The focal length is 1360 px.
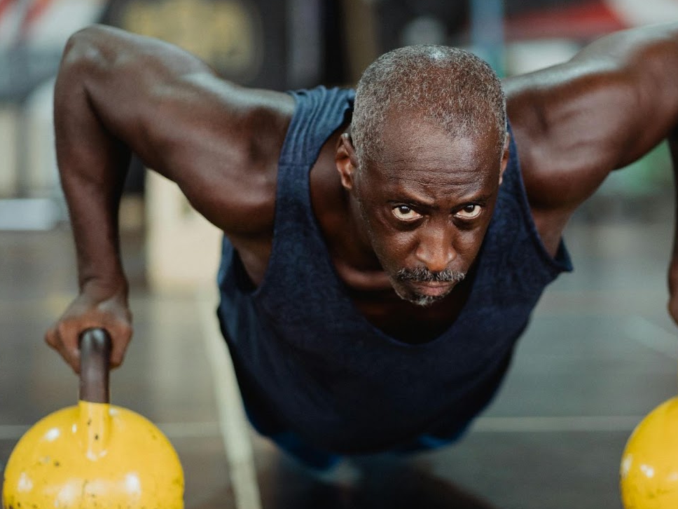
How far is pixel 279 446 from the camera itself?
288 cm

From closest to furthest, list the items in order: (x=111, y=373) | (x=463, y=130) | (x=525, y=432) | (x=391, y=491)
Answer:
(x=463, y=130), (x=391, y=491), (x=525, y=432), (x=111, y=373)

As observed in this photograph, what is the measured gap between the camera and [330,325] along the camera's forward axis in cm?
223

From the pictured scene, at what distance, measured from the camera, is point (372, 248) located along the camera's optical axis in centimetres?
204

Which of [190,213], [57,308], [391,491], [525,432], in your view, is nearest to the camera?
[391,491]

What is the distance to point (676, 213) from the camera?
246 cm

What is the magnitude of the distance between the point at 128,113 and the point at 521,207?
655 mm

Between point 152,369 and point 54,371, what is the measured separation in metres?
0.30

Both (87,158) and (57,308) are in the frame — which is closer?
(87,158)

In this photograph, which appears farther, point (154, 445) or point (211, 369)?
point (211, 369)

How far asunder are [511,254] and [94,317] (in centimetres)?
68

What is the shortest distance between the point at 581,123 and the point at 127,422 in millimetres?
859

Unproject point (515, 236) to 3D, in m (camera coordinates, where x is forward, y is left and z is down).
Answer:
(2.14, -0.28, -0.03)

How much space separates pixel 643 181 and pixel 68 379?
9.12 m

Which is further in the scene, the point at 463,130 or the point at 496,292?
the point at 496,292

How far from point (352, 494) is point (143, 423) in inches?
24.8

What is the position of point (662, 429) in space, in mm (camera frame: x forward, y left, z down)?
(2174, -519, 280)

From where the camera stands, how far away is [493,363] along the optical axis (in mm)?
2454

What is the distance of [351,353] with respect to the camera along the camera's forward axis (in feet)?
7.48

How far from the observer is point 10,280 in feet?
23.4

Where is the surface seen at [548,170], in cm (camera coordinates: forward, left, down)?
(213, -33, -13)

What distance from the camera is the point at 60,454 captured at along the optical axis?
2.08 metres

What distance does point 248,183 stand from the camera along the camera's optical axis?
2118 mm
